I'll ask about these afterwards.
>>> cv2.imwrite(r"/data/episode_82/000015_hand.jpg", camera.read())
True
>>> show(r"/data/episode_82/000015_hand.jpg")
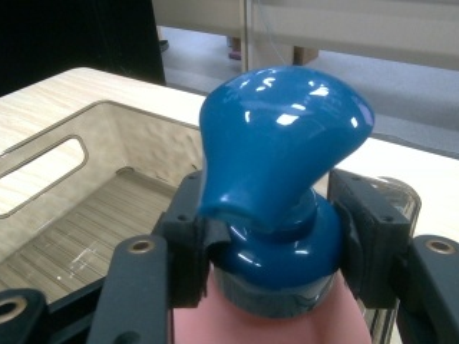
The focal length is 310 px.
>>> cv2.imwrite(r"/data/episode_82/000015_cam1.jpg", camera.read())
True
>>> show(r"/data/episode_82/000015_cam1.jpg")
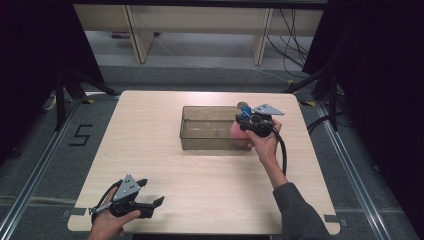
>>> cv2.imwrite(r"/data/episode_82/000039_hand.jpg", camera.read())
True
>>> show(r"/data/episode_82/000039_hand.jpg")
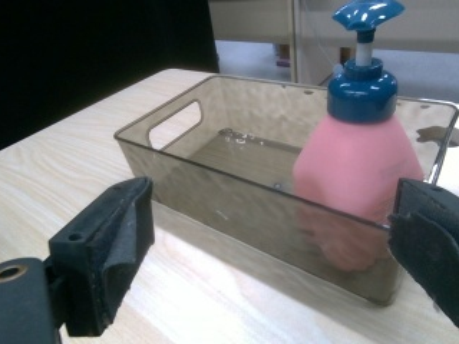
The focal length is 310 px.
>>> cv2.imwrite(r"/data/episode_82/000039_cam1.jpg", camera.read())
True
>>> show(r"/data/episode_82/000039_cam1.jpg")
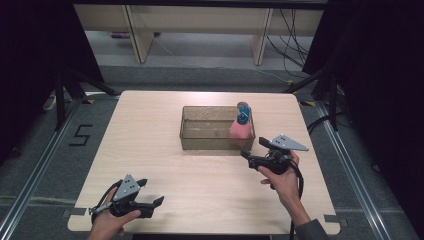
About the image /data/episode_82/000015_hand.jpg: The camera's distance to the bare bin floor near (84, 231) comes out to 0.262 m.
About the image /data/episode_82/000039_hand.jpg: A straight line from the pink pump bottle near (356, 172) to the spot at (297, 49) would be 1.653 m long.
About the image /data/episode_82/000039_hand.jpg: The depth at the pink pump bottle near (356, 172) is 0.170 m.
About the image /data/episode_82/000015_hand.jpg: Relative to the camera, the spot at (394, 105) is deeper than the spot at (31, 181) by 1.294 m.
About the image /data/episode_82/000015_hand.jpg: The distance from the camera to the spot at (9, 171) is 0.230 m.
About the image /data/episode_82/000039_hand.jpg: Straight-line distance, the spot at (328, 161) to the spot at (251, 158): 0.183 m.
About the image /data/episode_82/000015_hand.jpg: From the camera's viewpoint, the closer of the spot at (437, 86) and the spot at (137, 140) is the spot at (137, 140).
